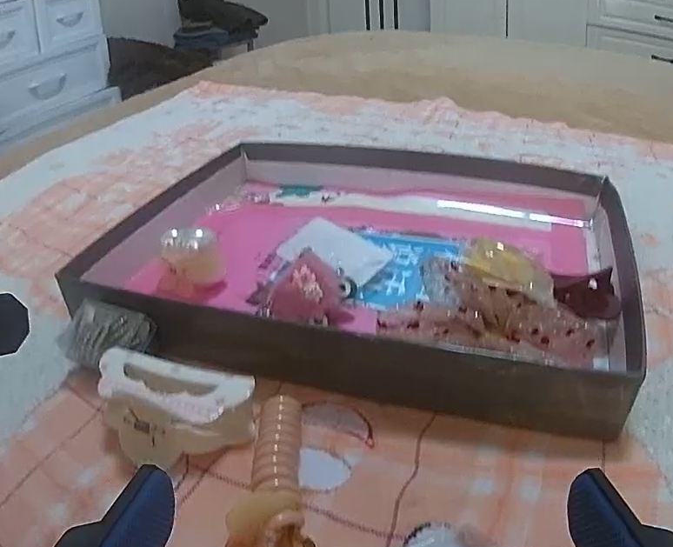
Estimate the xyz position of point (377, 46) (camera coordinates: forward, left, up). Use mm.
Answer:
(1312, -100, 598)

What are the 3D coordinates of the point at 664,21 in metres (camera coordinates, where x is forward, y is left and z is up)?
(2.003, -1.529, 1.266)

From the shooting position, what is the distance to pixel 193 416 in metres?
0.196

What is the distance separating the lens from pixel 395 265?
324mm

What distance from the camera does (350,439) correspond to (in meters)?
0.213

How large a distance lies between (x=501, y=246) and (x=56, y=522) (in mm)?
255

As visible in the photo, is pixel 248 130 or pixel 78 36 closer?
pixel 248 130

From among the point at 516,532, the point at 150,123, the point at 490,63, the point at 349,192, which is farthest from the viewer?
the point at 490,63

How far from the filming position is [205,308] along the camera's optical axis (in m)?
0.237

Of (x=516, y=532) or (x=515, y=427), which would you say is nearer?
(x=516, y=532)

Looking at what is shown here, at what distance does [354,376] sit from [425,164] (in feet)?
0.748

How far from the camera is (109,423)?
20.5 centimetres

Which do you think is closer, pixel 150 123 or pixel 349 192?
pixel 349 192

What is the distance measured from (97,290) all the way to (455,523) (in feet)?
0.680

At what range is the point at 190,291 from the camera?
0.309 metres

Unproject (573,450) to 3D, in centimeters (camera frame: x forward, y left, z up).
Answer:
(19.4, -9.7, -7.1)

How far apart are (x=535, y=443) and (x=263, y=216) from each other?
26.7 centimetres

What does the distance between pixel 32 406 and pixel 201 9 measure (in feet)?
8.103

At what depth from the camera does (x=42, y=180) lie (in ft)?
1.762

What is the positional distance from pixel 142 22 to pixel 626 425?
8.195 ft

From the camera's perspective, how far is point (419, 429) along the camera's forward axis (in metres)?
0.216

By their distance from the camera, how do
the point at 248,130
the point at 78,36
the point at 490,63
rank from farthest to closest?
1. the point at 78,36
2. the point at 490,63
3. the point at 248,130

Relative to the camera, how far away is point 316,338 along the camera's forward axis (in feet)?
0.732
